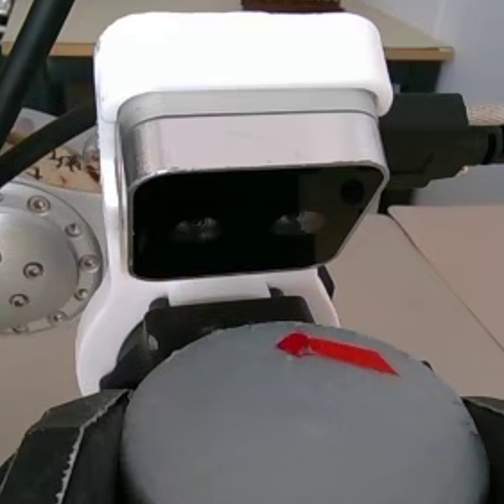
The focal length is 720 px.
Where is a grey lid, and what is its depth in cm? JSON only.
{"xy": [309, 488], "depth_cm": 8.2}
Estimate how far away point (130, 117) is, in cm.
10.5
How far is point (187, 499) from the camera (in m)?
0.081
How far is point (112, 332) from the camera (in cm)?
14.6
